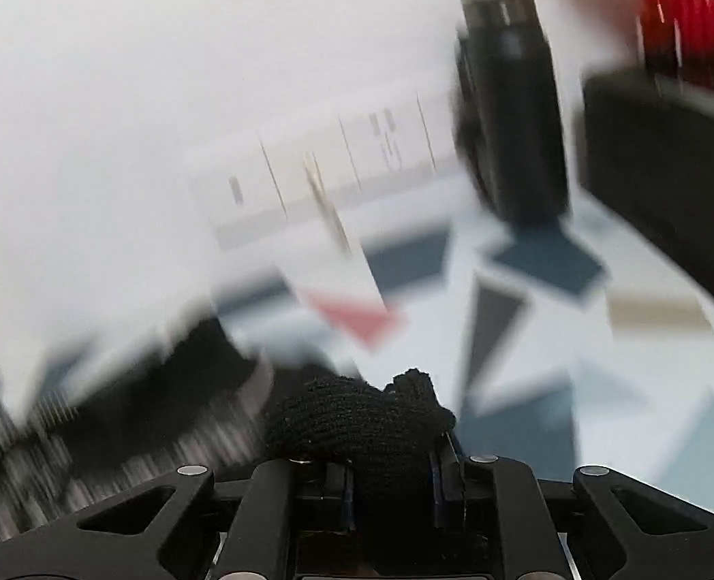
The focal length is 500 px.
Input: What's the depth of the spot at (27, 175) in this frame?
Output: 19.8 in
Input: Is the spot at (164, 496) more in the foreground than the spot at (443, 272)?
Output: yes
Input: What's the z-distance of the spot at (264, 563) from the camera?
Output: 2.4 in
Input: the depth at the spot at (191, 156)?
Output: 20.7 in
